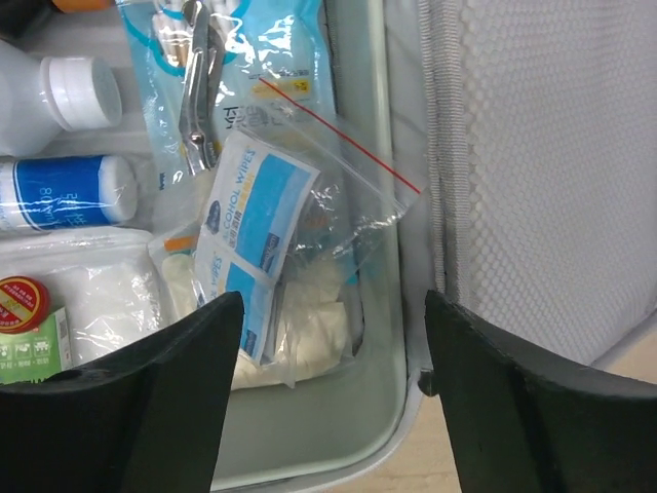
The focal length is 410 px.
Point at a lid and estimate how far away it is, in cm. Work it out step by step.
Position in the image: (24, 295)
Endpoints: (25, 277), (25, 331)
Size in the image = 331 - 277 = 54 px
Real size ≈ 2.4 cm
Depth = focal length · real size / size in the image = 410 · 2.4 / 54 = 18.2 cm
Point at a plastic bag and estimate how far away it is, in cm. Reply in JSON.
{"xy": [97, 271], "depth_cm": 19.4}
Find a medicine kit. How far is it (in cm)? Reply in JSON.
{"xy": [272, 153], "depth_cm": 16.0}
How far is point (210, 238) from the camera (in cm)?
18.2
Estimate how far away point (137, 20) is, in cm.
17.4
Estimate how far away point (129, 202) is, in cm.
18.2
